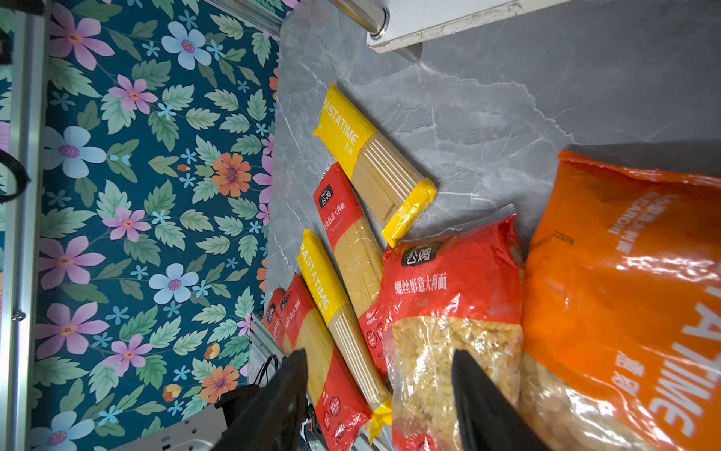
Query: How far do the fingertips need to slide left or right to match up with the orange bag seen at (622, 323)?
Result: 14.1 cm to the right, roughly.
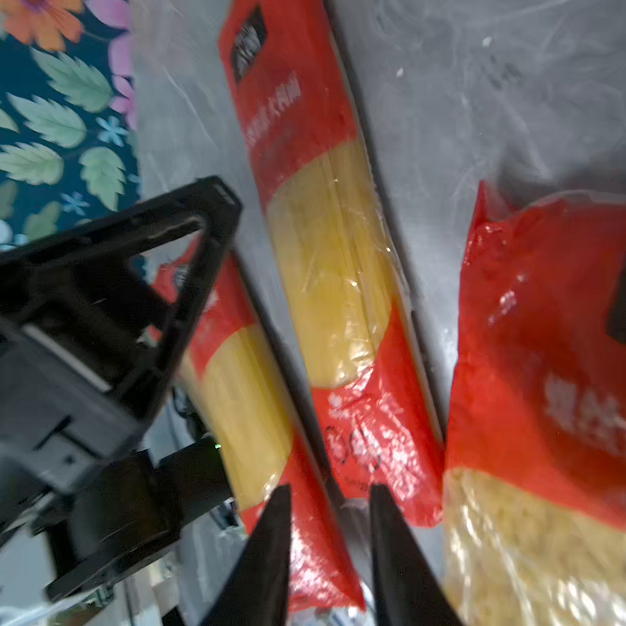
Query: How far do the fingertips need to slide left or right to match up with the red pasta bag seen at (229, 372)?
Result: 7.1 cm to the left, roughly.
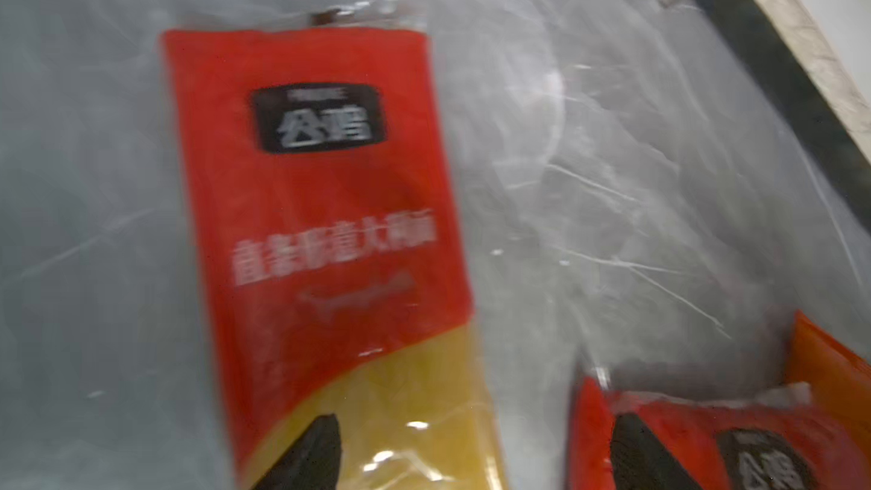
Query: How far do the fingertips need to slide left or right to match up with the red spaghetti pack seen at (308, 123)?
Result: 5.8 cm to the left, roughly.
